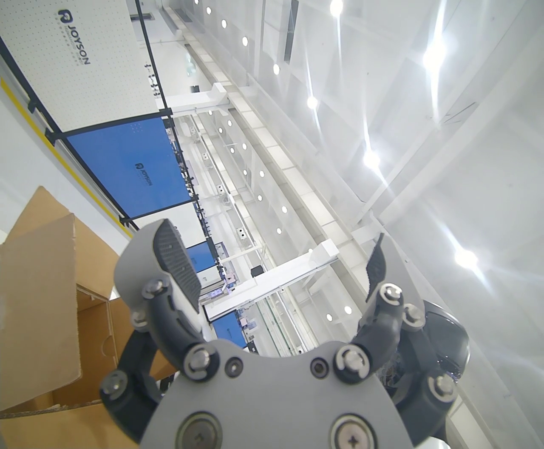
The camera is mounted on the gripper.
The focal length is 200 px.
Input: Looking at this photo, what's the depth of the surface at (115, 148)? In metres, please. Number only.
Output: 2.140
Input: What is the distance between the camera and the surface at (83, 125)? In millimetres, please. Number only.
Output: 1837
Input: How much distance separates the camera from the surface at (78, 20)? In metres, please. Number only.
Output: 1.292
